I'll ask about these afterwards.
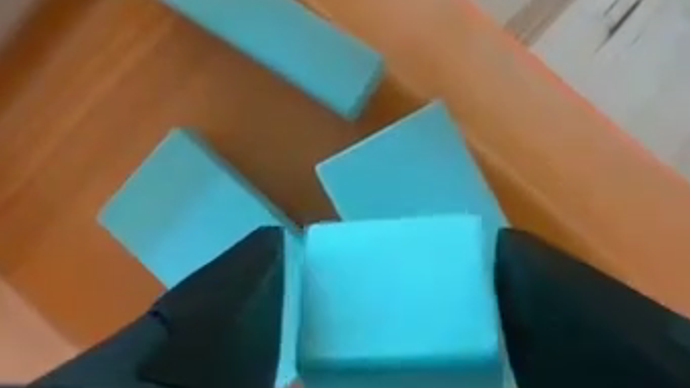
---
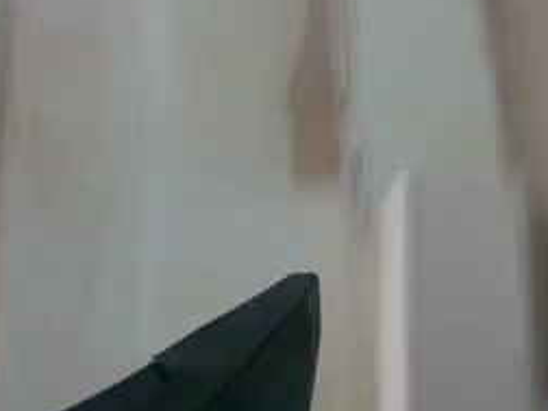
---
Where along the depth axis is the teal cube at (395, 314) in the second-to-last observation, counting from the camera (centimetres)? 9.9 centimeters.
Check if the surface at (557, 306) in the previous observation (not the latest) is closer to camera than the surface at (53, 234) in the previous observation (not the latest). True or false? True.
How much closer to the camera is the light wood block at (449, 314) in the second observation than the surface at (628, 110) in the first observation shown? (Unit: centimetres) 2.2 centimeters.
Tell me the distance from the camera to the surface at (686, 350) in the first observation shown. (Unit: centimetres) 6.8 centimeters.
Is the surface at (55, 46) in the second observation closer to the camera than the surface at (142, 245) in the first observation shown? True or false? False.
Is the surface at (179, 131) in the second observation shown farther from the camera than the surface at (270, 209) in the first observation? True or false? True.
